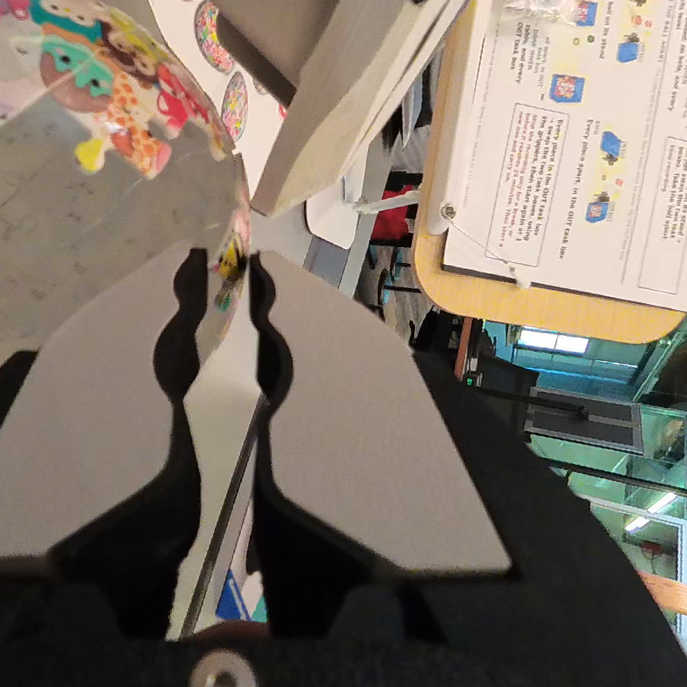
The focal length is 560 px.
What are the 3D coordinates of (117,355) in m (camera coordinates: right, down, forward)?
(-0.038, 0.002, 0.087)

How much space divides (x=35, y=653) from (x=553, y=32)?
55.0 centimetres

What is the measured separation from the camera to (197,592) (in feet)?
1.434

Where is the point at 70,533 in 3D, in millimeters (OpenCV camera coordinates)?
(-33, 22, 62)

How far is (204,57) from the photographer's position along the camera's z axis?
1.029ft

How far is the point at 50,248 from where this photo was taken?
0.091m

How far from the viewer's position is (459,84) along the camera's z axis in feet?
1.485

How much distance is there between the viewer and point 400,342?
0.101 meters

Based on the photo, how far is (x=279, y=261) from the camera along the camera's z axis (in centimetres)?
11.7

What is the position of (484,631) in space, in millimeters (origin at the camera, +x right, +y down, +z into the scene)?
(13, 29, 64)

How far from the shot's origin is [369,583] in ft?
0.222

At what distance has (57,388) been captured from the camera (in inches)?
3.11

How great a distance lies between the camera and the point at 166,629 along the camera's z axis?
1.271 ft
